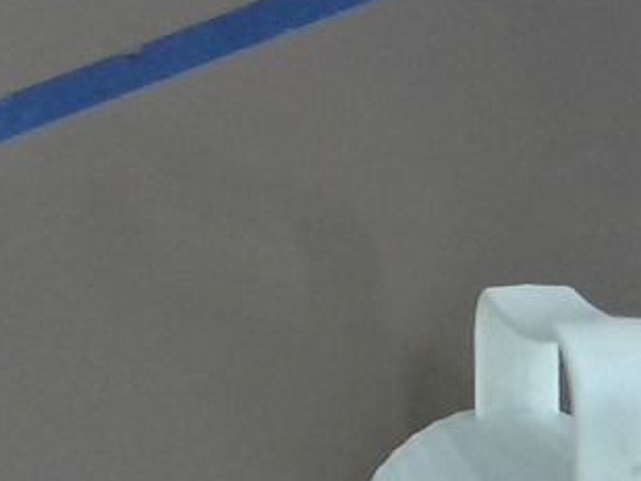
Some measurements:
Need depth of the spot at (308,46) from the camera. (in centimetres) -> The spot at (308,46) sits 23.9 cm from the camera.
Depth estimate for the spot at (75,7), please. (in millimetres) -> From the lens, the spot at (75,7) is about 233 mm away.
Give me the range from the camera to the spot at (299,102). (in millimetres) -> The spot at (299,102) has a depth from the camera of 240 mm.
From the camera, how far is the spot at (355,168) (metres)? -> The spot at (355,168) sits 0.244 m from the camera.
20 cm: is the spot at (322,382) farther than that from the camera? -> yes
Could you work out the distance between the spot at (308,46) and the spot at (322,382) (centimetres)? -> The straight-line distance between the spot at (308,46) and the spot at (322,382) is 8.6 cm.
